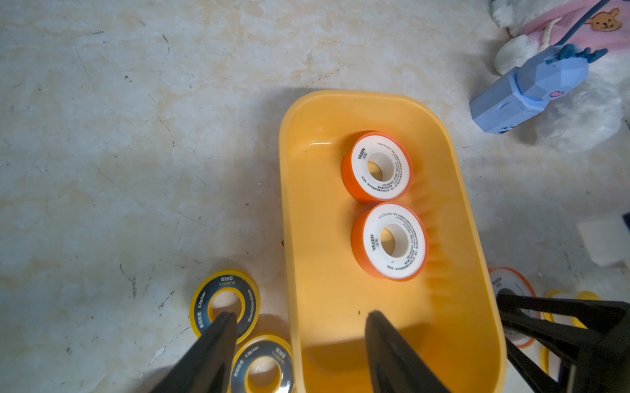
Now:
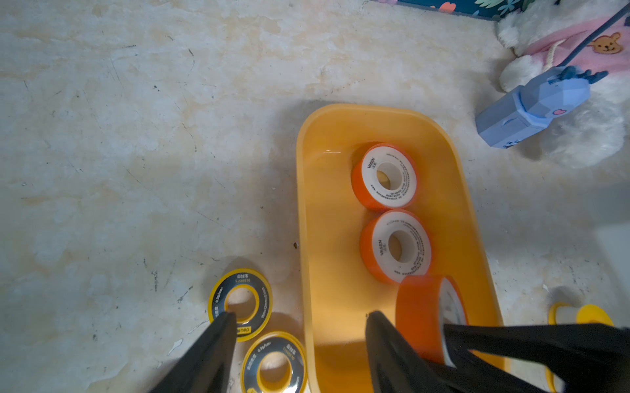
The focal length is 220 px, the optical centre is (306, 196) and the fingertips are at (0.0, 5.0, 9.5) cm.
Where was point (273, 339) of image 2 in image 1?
[261, 343]
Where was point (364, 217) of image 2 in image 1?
[354, 211]
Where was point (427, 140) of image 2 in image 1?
[419, 128]
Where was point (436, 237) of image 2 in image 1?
[430, 229]
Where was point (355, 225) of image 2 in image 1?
[346, 220]
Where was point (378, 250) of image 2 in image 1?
[370, 245]
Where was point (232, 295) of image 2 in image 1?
[217, 298]
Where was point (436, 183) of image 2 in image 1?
[429, 172]
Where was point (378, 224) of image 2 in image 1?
[369, 218]
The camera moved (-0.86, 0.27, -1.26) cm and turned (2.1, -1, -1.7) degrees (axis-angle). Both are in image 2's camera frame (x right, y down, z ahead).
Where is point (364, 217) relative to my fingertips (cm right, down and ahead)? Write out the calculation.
Match in image 1: (354, 211)
Lens distortion: small
Corrected for the turn = (354, 211) rotated by (-2.1, 1, 1.7) degrees = (358, 221)
Disparity in x = 358 - 364 = -6 px, too small to triangulate
Depth ≈ 24.3 cm
Right of the camera ≈ 6.3 cm
Down from the camera ≈ 2.1 cm
From the fingertips = (right, down, depth) - fingertips = (6.3, 2.1, 24.3) - (0.0, 5.0, 9.5) = (6.3, -2.9, 14.8) cm
Would the fingertips close on that exact spot? no
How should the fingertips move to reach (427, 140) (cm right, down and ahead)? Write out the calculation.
Match in image 1: (419, 128)
Lens distortion: small
Corrected for the turn = (419, 128) rotated by (-2.1, 1, 1.7) degrees = (425, 140)
Disparity in x = 425 - 427 = -2 px, too small to triangulate
Depth ≈ 23.0 cm
Right of the camera ≈ 12.6 cm
Down from the camera ≈ -5.5 cm
From the fingertips = (right, down, depth) - fingertips = (12.6, -5.5, 23.0) - (0.0, 5.0, 9.5) = (12.6, -10.5, 13.5) cm
Would the fingertips close on that exact spot? no
